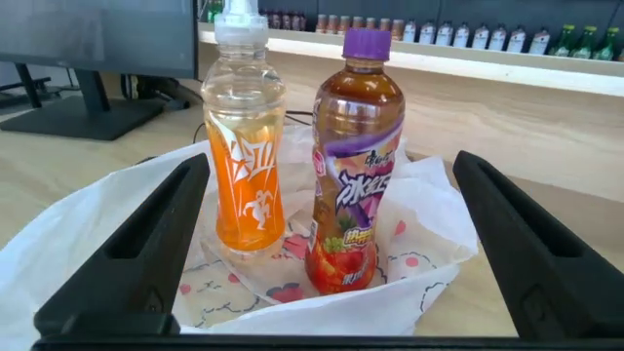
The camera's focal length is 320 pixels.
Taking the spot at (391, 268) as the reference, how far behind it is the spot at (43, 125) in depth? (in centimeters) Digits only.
27.3
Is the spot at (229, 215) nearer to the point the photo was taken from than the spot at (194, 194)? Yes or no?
No.
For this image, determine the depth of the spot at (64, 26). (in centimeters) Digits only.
52.7
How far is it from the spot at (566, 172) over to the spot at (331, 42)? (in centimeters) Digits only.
38.5
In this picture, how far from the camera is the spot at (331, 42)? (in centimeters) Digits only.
45.9
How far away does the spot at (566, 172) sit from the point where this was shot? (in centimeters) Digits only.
45.1
